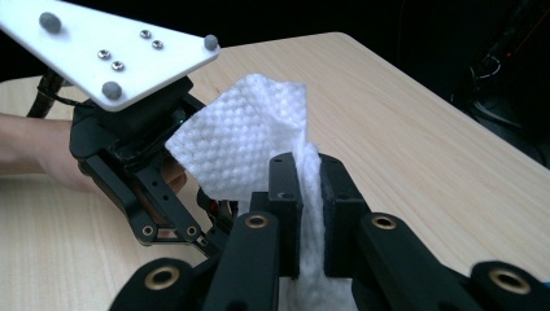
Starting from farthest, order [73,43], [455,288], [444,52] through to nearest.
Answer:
[444,52] → [73,43] → [455,288]

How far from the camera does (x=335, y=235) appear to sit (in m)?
0.075

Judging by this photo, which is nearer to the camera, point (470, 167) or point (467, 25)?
point (470, 167)

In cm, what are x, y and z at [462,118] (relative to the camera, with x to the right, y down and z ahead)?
(29.2, -5.7, 43.5)

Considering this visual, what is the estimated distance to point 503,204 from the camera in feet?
1.067

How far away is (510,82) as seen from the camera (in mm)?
1632

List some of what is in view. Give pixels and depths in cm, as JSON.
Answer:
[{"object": "white wipe", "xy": [247, 139], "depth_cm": 11.5}]

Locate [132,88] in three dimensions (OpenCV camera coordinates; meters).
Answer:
(-0.057, -0.027, 0.112)

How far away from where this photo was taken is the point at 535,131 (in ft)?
5.027

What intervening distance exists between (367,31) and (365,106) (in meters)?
1.048

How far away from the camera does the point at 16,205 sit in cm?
25.4

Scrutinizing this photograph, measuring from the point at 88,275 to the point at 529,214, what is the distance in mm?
449

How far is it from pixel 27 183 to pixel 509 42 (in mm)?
2010

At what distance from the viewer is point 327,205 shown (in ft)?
0.265

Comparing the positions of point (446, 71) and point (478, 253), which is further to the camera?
point (446, 71)

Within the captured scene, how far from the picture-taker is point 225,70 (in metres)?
0.450

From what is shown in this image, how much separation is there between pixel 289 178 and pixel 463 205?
1.039 ft

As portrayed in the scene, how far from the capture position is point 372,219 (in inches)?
2.72
